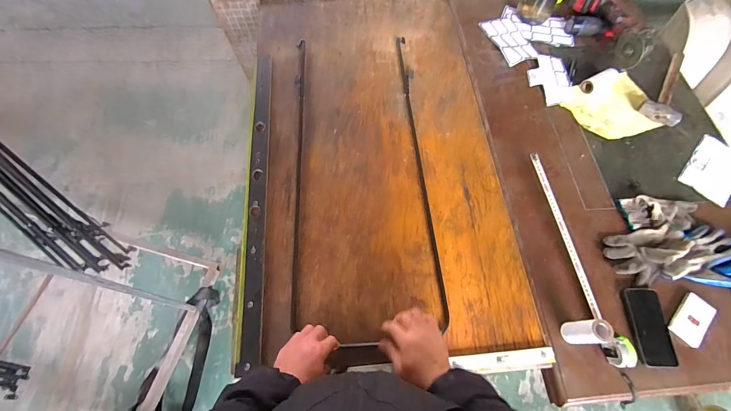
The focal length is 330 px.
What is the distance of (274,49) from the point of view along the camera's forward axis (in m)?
1.00

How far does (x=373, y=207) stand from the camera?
81.1 centimetres

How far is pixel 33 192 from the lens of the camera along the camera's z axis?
2.444ft

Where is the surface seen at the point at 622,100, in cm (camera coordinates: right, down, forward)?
(75.7, -30.9, 95.6)

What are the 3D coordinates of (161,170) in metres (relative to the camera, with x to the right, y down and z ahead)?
(-1.055, -0.180, 1.685)

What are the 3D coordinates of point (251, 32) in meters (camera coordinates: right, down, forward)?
(-0.441, -0.670, 1.263)

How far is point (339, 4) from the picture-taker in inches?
43.11

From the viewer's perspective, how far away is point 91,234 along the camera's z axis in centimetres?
87.0

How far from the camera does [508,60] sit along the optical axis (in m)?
1.01

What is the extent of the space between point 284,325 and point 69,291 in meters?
1.32

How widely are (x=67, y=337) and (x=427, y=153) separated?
1.64m

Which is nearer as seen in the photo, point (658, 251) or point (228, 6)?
point (658, 251)

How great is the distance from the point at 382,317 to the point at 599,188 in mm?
652

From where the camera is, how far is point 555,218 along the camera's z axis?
77.2cm

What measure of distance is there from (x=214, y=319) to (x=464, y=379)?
1.20m

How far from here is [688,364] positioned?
2.206ft

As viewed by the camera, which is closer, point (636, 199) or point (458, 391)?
point (458, 391)

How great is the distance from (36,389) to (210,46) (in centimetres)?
184.3

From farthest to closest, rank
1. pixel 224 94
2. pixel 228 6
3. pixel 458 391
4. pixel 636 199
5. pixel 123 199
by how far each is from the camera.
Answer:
pixel 224 94 > pixel 123 199 > pixel 228 6 > pixel 636 199 > pixel 458 391

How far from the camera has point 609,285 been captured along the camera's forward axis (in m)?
0.73

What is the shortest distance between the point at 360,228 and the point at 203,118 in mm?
1504

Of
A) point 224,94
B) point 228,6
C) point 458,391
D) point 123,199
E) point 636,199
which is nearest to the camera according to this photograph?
point 458,391

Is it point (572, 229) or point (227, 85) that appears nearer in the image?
point (572, 229)
